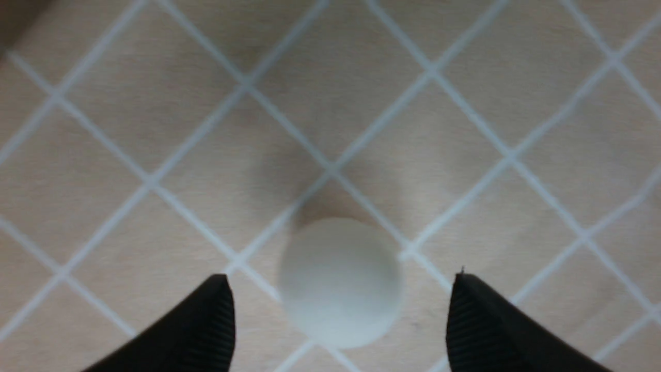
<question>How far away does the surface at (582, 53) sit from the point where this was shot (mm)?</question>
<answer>From where the picture was taken, the surface at (582, 53) is about 153 mm away.</answer>
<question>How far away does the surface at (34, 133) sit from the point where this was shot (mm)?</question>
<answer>From where the picture was taken, the surface at (34, 133) is about 150 mm away.</answer>
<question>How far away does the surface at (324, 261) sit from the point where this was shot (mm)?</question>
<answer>From where the picture was taken, the surface at (324, 261) is about 134 mm away.</answer>
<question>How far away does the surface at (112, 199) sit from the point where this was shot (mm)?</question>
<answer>From where the picture was taken, the surface at (112, 199) is about 156 mm away.</answer>
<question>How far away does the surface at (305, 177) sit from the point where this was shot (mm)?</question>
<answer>From where the picture was taken, the surface at (305, 177) is about 156 mm away.</answer>
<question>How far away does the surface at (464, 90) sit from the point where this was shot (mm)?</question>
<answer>From where the picture was taken, the surface at (464, 90) is about 153 mm away.</answer>
